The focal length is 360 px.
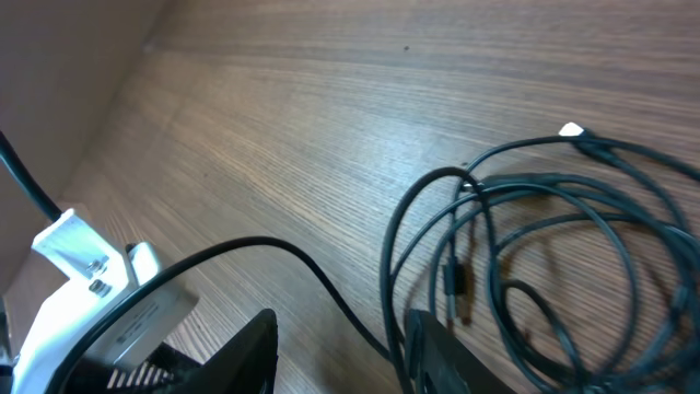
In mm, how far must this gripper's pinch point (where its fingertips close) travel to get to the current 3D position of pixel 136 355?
104

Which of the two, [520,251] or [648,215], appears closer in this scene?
[648,215]

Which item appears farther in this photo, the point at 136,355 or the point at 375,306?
the point at 375,306

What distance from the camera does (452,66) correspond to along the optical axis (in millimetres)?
247

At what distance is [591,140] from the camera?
0.181m

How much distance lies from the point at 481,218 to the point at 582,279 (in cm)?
5.6

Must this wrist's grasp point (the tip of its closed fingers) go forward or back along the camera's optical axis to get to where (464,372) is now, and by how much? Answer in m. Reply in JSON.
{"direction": "back", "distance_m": 0.033}

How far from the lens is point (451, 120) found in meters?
0.234

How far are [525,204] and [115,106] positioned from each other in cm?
66.2

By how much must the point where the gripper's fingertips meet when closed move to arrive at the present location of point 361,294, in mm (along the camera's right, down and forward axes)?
(10, 29, 135)

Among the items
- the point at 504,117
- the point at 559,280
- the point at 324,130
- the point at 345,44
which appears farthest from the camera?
the point at 345,44

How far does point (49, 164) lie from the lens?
1.947ft

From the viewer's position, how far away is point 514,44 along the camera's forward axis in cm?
22.6

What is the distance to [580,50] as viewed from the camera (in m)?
0.202

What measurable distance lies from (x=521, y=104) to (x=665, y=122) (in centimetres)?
6.7

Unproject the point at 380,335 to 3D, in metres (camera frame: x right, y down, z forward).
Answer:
(0.020, 0.084, 0.214)

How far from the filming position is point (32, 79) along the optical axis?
541 millimetres

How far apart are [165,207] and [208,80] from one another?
0.166 metres

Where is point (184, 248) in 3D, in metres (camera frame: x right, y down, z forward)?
(-0.163, 0.053, 0.355)

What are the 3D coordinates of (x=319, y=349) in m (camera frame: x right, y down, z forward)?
(-0.017, 0.101, 0.233)

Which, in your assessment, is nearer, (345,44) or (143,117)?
(345,44)

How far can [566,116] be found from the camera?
0.195m

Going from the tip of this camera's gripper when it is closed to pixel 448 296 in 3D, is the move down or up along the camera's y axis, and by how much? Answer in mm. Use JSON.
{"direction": "down", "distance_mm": 20}

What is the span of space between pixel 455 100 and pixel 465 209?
77 mm

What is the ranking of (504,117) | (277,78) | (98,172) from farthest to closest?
(98,172), (277,78), (504,117)

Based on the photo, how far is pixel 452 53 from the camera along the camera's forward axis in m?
0.251

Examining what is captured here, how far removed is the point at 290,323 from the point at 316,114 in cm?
17.2
